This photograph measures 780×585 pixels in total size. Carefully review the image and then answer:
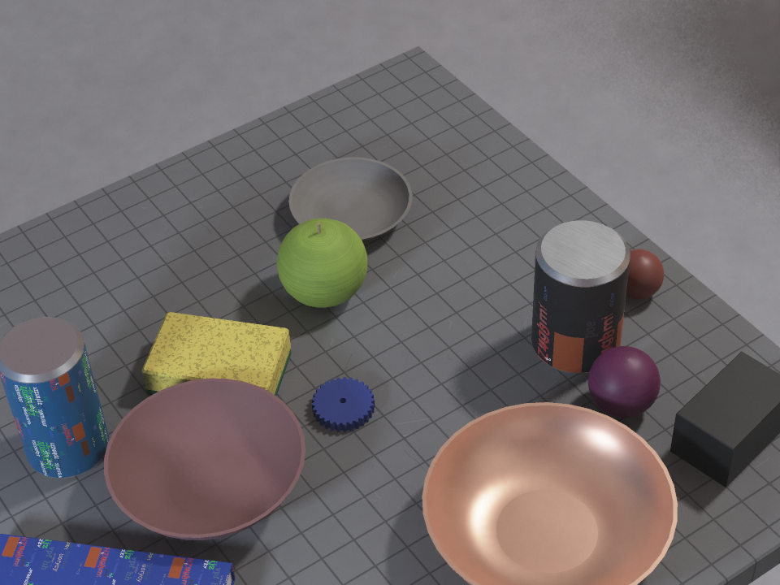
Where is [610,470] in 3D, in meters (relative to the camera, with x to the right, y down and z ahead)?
(0.168, 0.136, 1.173)

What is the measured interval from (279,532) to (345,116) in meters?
0.494

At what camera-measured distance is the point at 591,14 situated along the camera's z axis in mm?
2874

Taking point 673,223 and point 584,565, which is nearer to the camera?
point 584,565

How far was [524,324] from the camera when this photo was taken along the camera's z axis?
51.29 inches

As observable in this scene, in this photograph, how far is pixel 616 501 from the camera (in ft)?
3.810

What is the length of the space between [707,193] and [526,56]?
46.8 cm

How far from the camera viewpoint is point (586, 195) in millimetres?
1413

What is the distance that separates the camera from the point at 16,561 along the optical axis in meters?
1.126

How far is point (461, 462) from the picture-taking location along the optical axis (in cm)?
117.2

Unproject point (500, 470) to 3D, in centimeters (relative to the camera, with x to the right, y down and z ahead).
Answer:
(8.5, 13.7, 118.3)

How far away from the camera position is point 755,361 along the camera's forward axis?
47.36 inches

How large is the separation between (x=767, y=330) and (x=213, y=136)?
999 mm

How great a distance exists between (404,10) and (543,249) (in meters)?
1.769

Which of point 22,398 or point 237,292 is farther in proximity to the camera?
point 237,292

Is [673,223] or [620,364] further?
[673,223]

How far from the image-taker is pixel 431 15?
9.473ft
